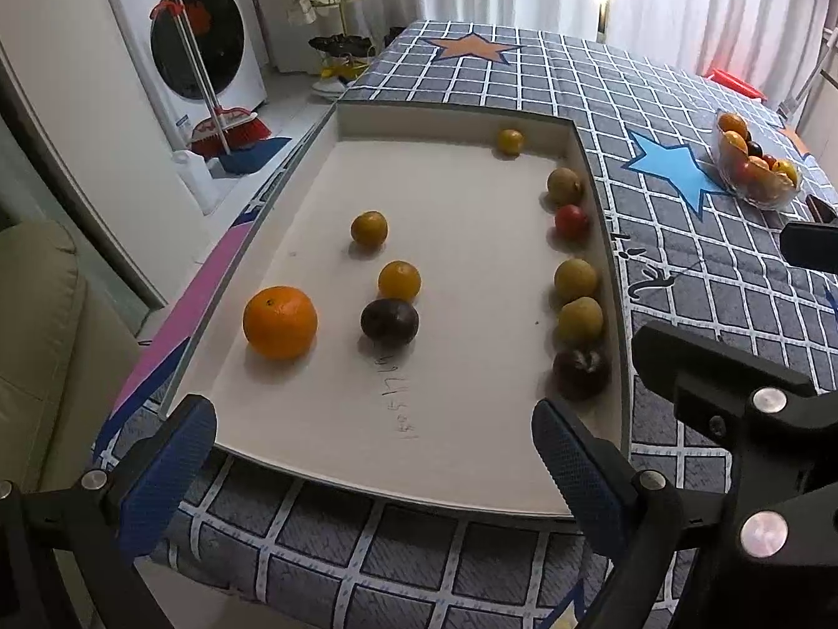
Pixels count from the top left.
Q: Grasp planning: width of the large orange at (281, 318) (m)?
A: Approx. 0.037 m.
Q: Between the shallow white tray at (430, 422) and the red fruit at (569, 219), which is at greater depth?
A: The red fruit.
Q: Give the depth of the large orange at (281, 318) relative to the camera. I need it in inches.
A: Approx. 7.2 in.
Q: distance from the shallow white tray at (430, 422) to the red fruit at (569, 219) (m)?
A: Approx. 0.152 m.
